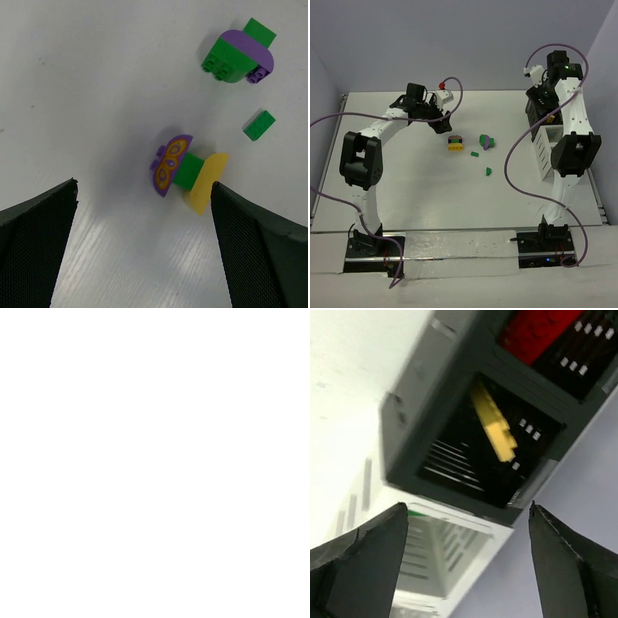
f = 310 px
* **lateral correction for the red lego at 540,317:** right
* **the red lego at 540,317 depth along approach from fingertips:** 163mm
